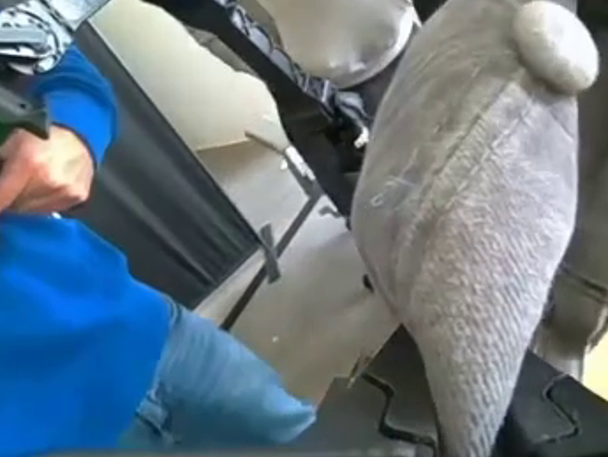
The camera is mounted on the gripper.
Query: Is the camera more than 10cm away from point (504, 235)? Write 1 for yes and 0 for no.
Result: 0
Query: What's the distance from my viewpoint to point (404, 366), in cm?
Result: It's about 7.5cm away.
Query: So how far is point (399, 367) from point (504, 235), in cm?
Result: About 2.5cm.
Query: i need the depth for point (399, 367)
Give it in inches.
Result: 2.9in from the camera.
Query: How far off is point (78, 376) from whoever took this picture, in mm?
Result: 782mm, roughly.
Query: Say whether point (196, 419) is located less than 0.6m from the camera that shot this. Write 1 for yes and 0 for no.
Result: 0
